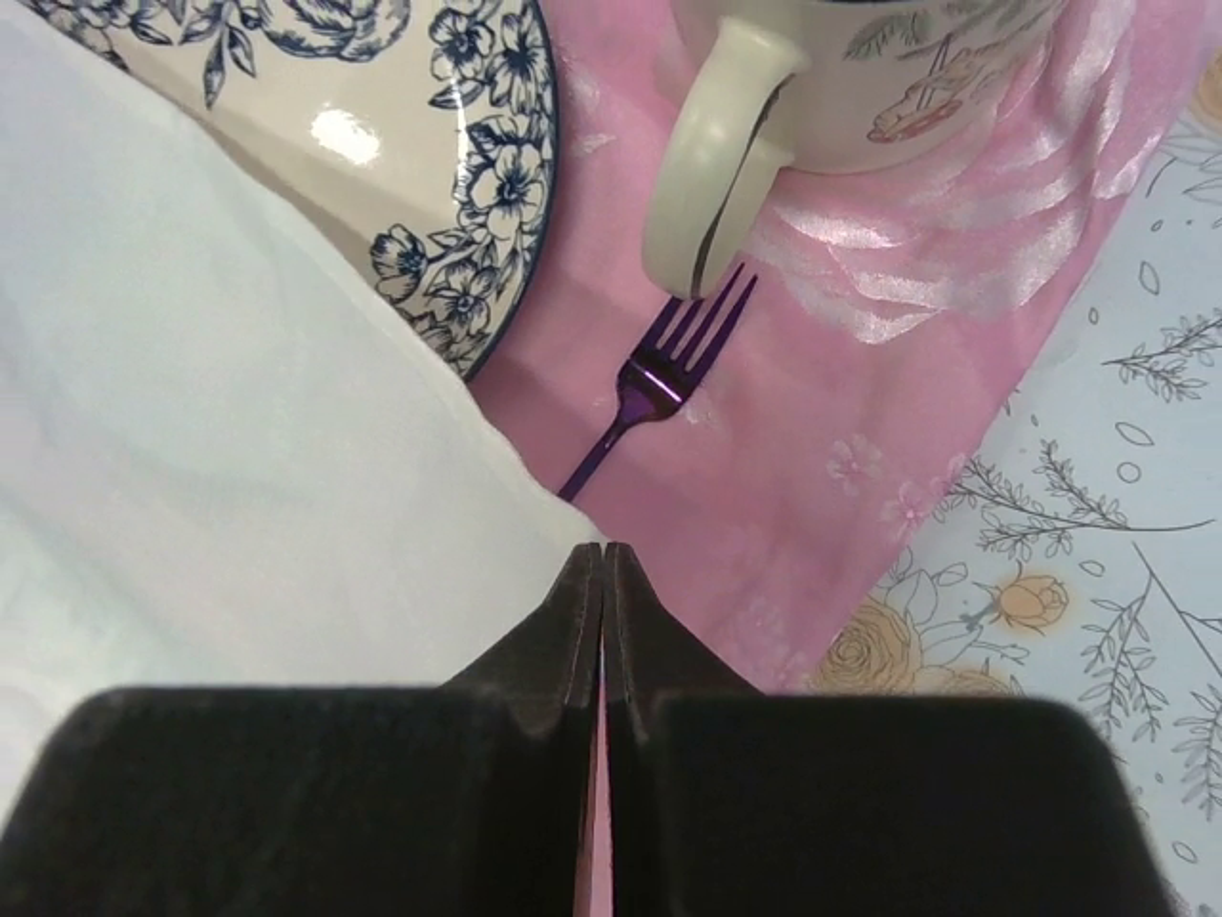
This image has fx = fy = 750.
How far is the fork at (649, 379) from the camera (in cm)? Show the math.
Physical span ≈ 2.4 cm
Opposite edges: (624, 362), (683, 404)
Apparent span = √((683 − 624)² + (404 − 362)²) = 72 px
Depth = focal length × physical span / apparent span = 750 × 2.4 / 72 = 25.0 cm
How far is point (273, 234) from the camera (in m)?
0.24
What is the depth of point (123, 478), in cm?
27.1
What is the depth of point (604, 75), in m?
0.23
